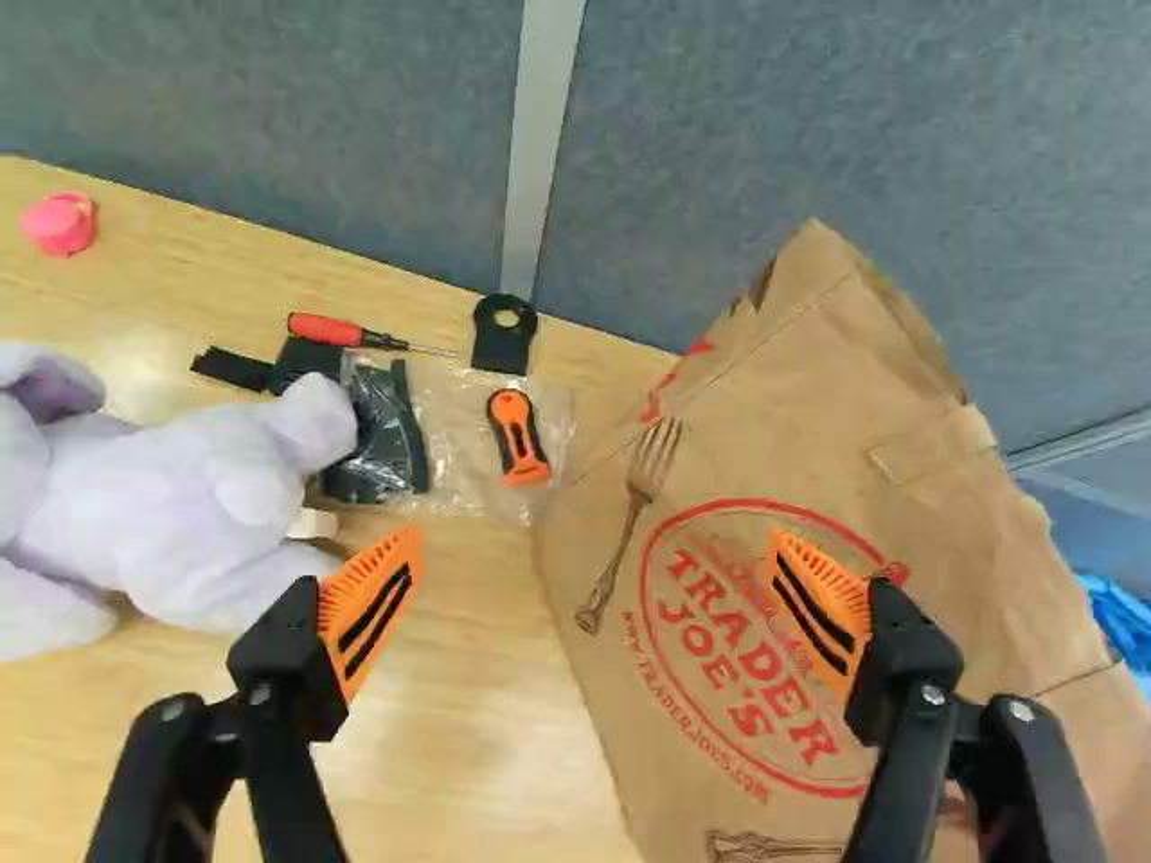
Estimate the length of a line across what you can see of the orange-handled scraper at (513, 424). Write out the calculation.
Real size ≈ 10.8 cm
Opposite edges: (503, 388), (530, 483)
Size in the image = √((530 − 503)² + (483 − 388)²) = 99 px
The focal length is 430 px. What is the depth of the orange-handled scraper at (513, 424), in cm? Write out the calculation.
Depth = focal length × real size / size in the image = 430 × 10.8 / 99 = 46.9 cm
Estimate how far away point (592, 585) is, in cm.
36.0
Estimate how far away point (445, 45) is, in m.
0.34
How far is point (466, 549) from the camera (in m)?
0.41
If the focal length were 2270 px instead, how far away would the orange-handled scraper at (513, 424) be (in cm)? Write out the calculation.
Depth = focal length × real size / size in the image = 2270 × 10.8 / 99 = 247.6 cm
